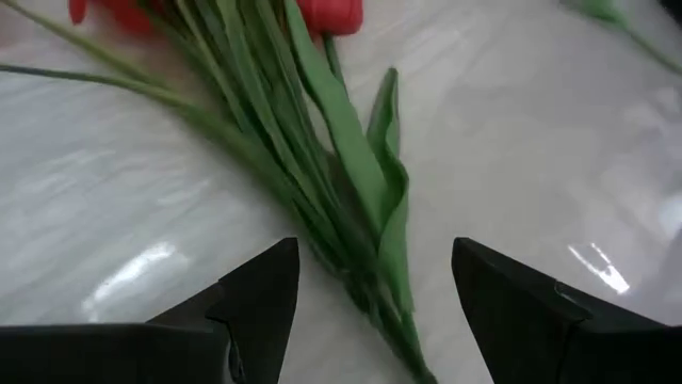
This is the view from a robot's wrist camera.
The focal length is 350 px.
more remote of the spot at [166, 153] and the spot at [648, 96]: spot at [648, 96]
the spot at [169, 201] camera range (millimetres): 111
foreground pick, the spot at [341, 101] vs the spot at [493, 154]: spot at [341, 101]
the spot at [79, 123] depth from viewpoint (millimetres): 109
depth at the spot at [535, 118] (millimetres): 191
measured distance the spot at [166, 153] to the spot at [79, 123] (millimetres): 27
